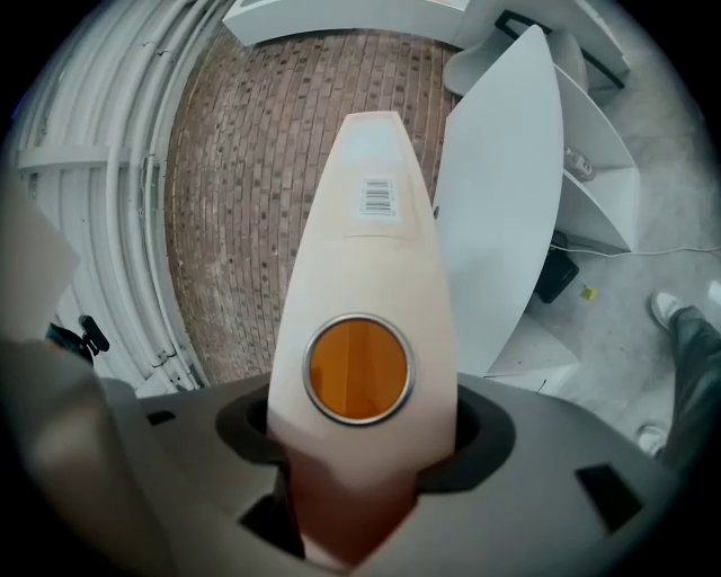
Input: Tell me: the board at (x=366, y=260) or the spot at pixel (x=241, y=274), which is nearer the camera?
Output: board at (x=366, y=260)
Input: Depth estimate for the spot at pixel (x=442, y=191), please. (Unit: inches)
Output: 23.9
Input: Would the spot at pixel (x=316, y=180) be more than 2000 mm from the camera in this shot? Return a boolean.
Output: false
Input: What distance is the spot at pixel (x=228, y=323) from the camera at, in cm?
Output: 106.2
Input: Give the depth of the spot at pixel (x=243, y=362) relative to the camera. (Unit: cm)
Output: 120.3
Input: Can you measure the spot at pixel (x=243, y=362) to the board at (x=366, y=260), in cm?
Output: 162.5
